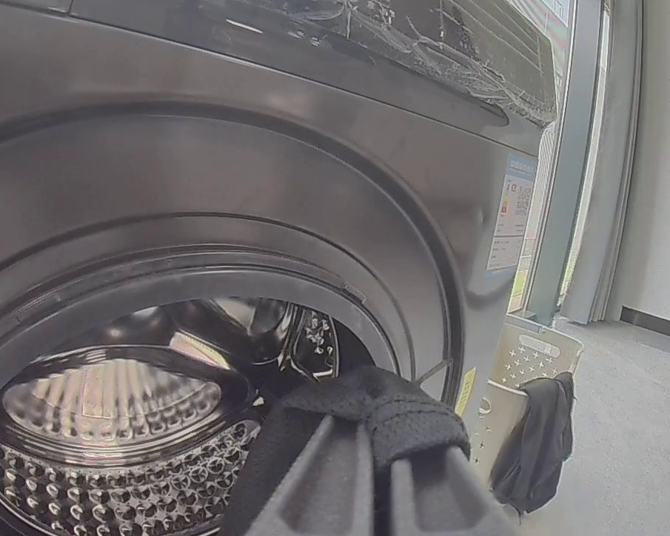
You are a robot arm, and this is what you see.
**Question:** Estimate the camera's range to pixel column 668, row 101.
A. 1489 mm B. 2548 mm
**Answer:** A

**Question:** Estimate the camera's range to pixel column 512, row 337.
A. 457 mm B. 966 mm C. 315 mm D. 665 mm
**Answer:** B

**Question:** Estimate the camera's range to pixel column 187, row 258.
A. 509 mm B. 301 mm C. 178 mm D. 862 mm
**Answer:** C

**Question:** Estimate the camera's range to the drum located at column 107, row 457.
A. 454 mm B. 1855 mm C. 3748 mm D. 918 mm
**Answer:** A

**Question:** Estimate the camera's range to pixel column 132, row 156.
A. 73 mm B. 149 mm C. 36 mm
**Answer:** B

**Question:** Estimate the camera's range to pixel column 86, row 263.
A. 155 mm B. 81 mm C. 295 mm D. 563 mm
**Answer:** A

